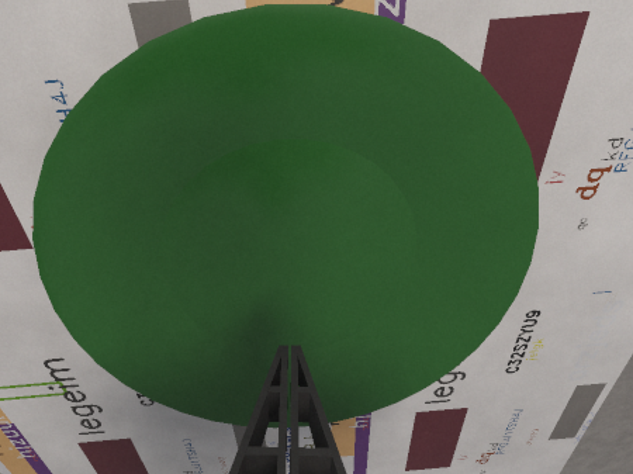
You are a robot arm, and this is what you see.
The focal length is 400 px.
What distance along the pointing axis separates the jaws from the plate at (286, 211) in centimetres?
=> 6.0 centimetres.
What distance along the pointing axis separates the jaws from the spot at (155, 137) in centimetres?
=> 4.9 centimetres.
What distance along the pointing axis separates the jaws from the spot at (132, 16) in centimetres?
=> 6.1 centimetres.
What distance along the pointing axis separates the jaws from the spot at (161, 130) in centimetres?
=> 4.9 centimetres.
